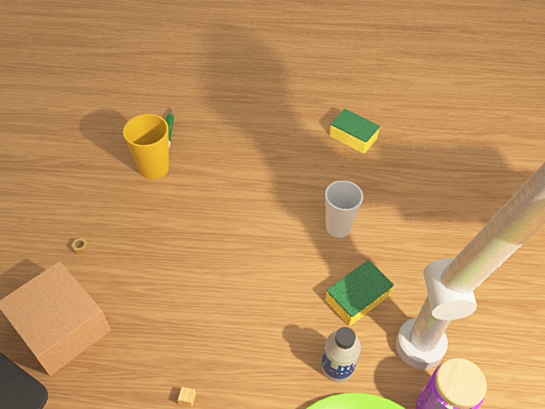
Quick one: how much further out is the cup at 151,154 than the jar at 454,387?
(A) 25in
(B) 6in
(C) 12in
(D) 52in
(C)
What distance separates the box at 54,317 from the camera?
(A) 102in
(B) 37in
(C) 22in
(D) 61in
(B)
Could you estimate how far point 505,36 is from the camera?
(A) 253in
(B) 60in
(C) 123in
(B)
